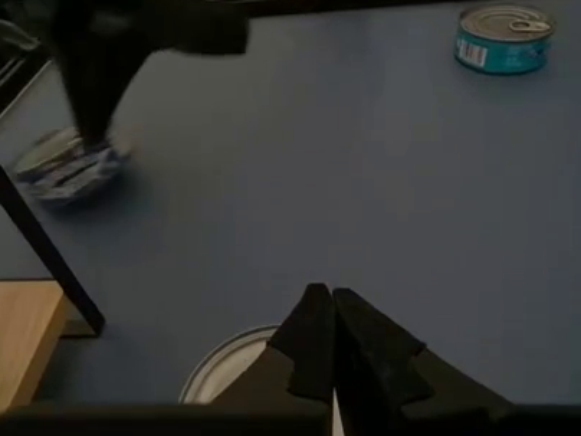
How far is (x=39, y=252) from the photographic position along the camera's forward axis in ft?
0.726

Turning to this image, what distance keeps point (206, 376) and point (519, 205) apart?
0.230 metres

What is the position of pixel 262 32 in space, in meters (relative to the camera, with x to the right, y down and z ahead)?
(-0.032, -0.214, 0.544)

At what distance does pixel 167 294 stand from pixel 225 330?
0.048 m

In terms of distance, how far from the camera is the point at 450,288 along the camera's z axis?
267 millimetres

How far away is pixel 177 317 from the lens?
273 millimetres

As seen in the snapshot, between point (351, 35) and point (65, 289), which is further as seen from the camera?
point (351, 35)

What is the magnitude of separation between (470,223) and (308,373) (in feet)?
0.863

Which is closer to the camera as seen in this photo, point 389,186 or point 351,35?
point 389,186

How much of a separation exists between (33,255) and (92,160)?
0.078 metres

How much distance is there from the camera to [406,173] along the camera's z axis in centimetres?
34.3

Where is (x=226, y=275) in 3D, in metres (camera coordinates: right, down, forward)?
(-0.040, 0.036, 0.292)

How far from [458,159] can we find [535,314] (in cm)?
13.9

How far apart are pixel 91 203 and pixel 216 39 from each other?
0.590 feet

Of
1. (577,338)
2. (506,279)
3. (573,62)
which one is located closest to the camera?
(577,338)

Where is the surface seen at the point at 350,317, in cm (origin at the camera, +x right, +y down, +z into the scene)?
(1.1, 1.9, 8.7)

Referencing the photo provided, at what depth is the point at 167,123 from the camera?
426mm

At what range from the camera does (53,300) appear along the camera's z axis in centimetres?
23.5

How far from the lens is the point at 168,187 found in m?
0.361

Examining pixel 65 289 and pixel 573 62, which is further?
pixel 573 62

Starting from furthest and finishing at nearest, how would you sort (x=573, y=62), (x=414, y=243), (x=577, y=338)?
1. (x=573, y=62)
2. (x=414, y=243)
3. (x=577, y=338)

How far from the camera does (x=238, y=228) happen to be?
0.320m

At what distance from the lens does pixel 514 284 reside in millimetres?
265
